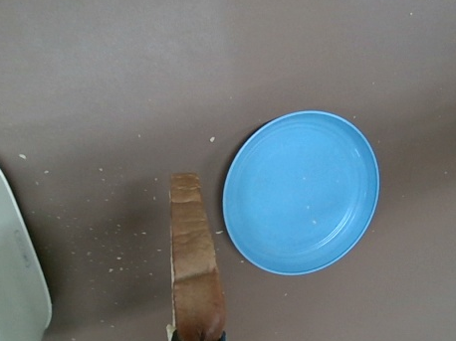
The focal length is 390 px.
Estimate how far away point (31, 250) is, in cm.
39.3
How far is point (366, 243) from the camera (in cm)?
52.1
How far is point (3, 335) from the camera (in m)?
0.292
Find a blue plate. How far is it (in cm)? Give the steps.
Pixel: (302, 187)
Endpoints: (301, 111), (301, 273)
Span in the image = 273 − 111 = 162 px
Real span ≈ 19.7 cm
Distance from the camera = focal length × real span ÷ span in the image = 390 × 19.7 ÷ 162 = 47.4 cm
